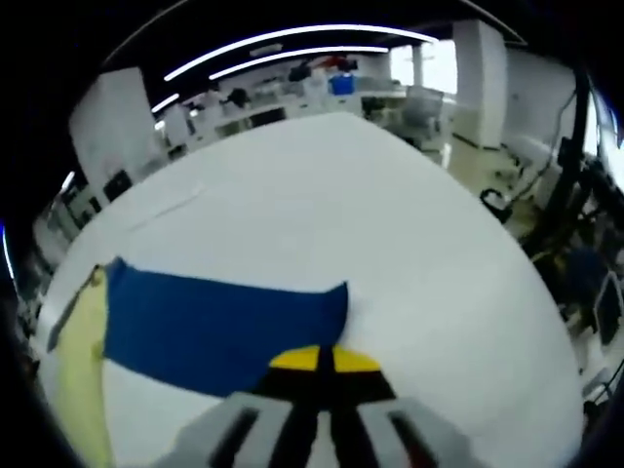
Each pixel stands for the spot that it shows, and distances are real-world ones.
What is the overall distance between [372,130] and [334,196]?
36.5 centimetres

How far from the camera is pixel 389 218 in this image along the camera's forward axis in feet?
0.698

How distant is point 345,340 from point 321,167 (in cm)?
28.5

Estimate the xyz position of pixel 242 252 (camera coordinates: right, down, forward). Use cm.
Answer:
(-8.6, 0.1, 21.1)

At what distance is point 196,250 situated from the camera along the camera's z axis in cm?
22.7

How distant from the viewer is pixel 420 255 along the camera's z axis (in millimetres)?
172

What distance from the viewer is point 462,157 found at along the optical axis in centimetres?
219.5

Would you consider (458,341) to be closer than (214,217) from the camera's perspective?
Yes

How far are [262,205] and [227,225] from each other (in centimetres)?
5.6

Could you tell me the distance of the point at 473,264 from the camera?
6.06 inches

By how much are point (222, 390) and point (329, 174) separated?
308 millimetres

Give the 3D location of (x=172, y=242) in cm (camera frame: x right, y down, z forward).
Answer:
(-23.0, -1.4, 25.3)

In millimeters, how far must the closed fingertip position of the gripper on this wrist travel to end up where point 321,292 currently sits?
42

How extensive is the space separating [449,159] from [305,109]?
1.949m

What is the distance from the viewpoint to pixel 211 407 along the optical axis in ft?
0.334

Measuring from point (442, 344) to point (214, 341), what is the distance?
0.175m

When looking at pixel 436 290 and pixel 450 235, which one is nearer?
pixel 436 290

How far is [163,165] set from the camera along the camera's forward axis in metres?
2.067

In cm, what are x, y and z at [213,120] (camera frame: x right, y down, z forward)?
(-123.9, -149.6, 173.2)

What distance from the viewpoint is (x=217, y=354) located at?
131 mm

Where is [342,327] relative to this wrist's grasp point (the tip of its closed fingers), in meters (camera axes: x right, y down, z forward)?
(0.003, -0.004, 0.005)

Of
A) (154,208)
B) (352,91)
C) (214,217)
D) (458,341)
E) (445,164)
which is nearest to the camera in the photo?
(458,341)

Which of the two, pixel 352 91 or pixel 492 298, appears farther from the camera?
pixel 352 91

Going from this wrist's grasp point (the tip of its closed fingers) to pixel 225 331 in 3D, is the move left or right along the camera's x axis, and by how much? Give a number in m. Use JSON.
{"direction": "left", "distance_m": 0.090}

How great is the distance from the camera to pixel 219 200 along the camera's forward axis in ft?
1.021

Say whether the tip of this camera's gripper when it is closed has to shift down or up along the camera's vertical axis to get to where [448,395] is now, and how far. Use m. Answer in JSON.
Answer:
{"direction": "down", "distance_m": 0.039}

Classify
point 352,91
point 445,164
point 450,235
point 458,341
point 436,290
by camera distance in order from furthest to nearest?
point 445,164, point 352,91, point 450,235, point 436,290, point 458,341
